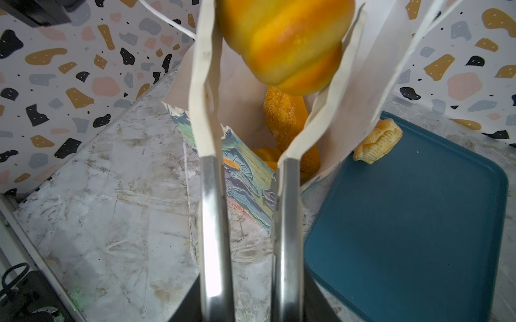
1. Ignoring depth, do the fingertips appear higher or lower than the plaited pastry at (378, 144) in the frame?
lower
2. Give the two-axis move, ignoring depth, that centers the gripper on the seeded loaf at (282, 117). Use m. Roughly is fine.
0.04 right and 0.02 up
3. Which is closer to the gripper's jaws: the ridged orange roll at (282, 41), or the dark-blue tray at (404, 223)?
ridged orange roll
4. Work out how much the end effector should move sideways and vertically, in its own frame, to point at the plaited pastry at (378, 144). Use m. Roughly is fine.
0.22 right and 0.03 down
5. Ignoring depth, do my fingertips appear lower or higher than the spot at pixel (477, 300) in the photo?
higher
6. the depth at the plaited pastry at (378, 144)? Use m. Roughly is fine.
0.32
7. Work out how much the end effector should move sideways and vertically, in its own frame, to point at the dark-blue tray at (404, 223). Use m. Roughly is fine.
0.28 right and 0.16 down
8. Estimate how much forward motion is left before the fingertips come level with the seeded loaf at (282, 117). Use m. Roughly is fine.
0.20
